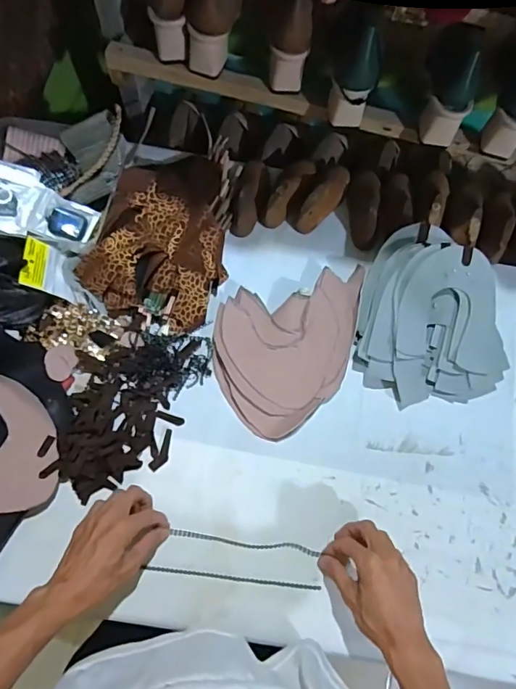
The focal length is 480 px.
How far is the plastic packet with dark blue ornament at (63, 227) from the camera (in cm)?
69.7
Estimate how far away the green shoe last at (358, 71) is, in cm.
62.5
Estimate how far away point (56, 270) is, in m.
0.655
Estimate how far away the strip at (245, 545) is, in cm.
61.4
